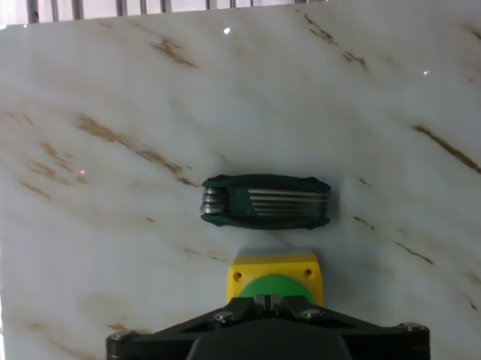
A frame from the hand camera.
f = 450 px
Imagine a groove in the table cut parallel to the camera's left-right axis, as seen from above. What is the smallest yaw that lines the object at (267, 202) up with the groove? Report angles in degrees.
approximately 0 deg
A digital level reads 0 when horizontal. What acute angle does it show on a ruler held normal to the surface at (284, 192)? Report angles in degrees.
approximately 89 deg
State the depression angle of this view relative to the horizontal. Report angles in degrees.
approximately 85 deg
